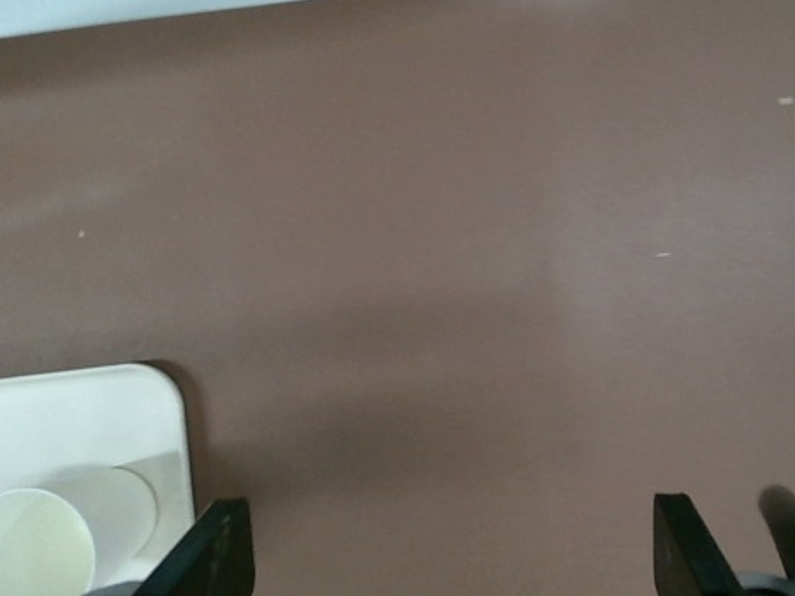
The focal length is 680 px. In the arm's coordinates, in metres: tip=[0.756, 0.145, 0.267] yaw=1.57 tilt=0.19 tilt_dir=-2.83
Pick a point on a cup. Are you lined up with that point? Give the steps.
Cup: at (32, 549)
Where the gripper would land: (502, 379)
Offset right in the image ~ -0.261 m
Offset up in the image ~ -0.085 m
Image right, in the arm's axes = (cos(yaw), sin(yaw)) = (cos(1.57), sin(1.57)) = (0.001, 1.000)
Image up, in the arm's axes = (-sin(yaw), cos(yaw)) = (-1.000, 0.001)
Move = offset right * image right + offset up * image up = -0.261 * (0.001, 1.000) + (-0.085) * (-1.000, 0.001) = (0.085, -0.261) m
Goal = tip + move = (0.756, 0.145) + (0.085, -0.261) = (0.841, -0.116) m
Length of the move = sqrt(0.085**2 + (-0.261)**2) = 0.274 m
Lined up (within 0.02 m)? 0.274 >= 0.02, so no
